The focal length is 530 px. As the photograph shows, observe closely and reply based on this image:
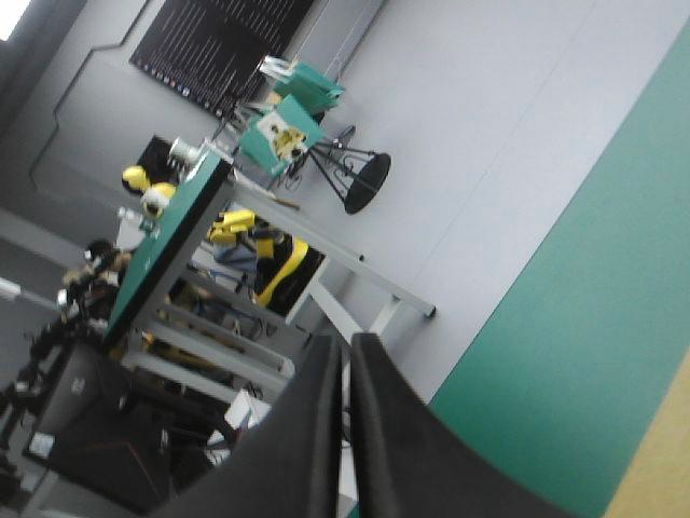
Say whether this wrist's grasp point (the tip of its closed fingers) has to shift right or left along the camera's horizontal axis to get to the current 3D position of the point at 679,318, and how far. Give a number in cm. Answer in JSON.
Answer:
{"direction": "right", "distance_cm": 29.5}

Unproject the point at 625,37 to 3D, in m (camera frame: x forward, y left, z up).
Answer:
(2.129, -1.125, 0.772)

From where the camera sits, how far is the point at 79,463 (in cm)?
130.1

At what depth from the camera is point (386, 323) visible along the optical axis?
2.21 meters

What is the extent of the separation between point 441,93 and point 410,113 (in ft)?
1.10

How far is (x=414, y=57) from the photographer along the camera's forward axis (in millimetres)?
4296

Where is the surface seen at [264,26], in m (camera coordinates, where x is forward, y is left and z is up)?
(5.578, 0.793, 2.146)

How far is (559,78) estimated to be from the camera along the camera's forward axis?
7.786ft

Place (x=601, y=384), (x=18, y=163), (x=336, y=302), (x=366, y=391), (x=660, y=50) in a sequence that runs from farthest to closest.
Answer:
(x=18, y=163) → (x=336, y=302) → (x=660, y=50) → (x=601, y=384) → (x=366, y=391)

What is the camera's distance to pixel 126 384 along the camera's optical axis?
1568mm

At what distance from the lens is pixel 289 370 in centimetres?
273.4

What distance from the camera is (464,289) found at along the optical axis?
2136mm

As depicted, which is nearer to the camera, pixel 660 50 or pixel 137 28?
pixel 660 50

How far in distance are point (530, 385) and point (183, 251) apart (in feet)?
4.85

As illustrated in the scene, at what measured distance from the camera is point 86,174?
548.2 centimetres

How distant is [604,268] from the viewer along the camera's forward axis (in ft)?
1.89

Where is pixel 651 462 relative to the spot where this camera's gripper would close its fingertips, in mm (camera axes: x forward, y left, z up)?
(293, -237, -145)

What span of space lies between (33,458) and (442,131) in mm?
2531

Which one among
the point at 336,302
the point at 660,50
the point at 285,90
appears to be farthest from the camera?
the point at 285,90

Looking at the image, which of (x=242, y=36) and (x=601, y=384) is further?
(x=242, y=36)

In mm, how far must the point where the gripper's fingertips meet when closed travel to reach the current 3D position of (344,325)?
2437

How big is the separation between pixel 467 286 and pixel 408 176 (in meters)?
1.19

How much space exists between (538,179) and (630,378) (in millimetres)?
1749

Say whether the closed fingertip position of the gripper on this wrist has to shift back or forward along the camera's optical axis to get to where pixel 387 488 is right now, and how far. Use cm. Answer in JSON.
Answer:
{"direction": "back", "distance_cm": 5.7}

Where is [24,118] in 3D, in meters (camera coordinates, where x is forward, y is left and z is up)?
(5.305, 3.115, 1.127)

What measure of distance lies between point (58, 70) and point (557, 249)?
18.951ft

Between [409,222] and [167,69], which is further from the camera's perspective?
[167,69]
